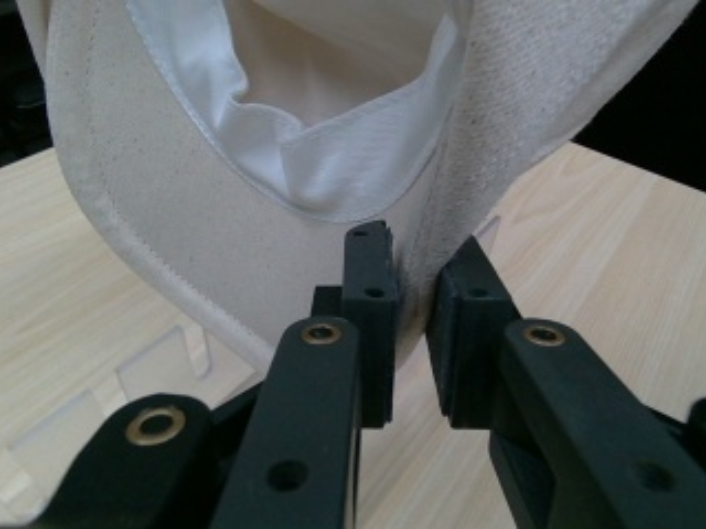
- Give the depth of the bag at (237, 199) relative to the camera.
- Somewhere near 17.6 cm.
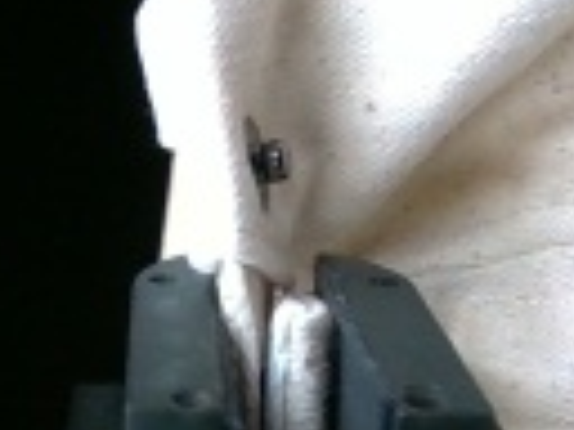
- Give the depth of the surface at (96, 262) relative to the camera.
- Somewhere near 127.1 cm.
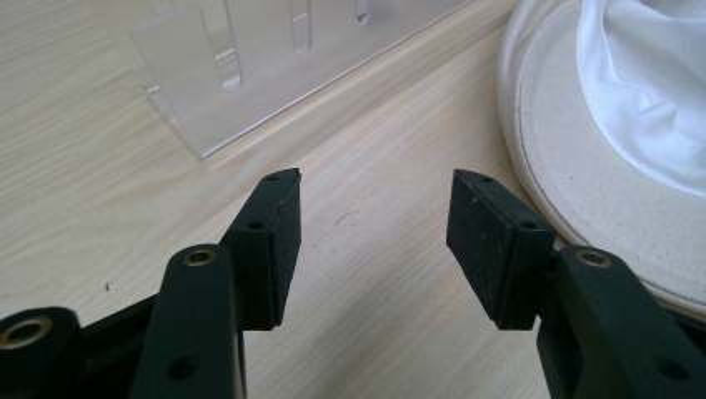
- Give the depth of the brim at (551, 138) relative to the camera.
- Somewhere near 15.7 cm.
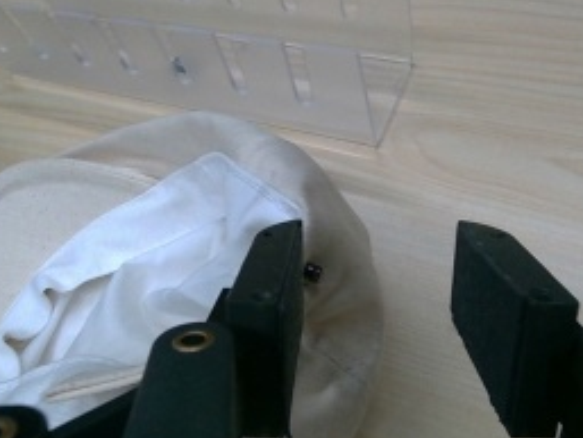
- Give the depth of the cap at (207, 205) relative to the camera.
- Somewhere near 22.5 cm.
